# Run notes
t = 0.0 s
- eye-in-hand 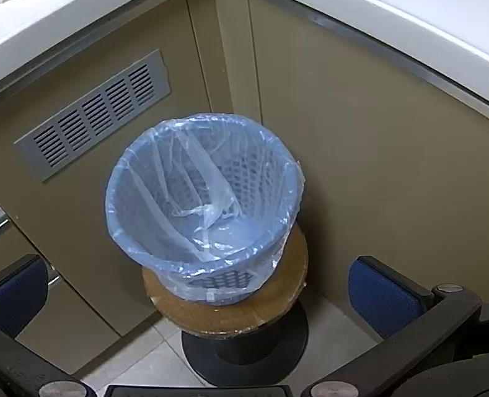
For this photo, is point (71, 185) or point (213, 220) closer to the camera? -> Point (71, 185)
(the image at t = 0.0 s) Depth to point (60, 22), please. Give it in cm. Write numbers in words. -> Forty-four centimetres
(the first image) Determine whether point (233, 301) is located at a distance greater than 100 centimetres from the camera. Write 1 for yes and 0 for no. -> 0
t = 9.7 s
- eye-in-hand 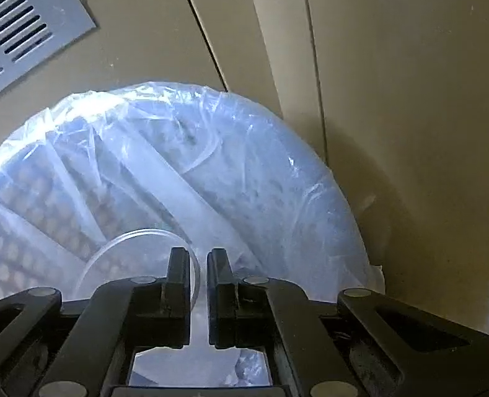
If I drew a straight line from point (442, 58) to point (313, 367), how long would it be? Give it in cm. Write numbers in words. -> Fourteen centimetres
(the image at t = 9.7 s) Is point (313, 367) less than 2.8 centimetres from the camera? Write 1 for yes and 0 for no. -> 0
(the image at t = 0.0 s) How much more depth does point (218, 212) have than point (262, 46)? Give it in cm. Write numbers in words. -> Seventeen centimetres
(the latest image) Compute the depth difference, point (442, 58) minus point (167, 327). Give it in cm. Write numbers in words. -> Seven centimetres
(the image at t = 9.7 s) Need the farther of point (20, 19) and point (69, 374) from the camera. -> Point (20, 19)
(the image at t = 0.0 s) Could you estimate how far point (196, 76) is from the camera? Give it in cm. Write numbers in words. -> Sixty-seven centimetres
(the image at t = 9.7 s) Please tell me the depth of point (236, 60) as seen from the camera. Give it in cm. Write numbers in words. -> Thirty-six centimetres
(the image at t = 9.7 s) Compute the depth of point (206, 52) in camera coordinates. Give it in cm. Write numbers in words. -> Thirty-four centimetres
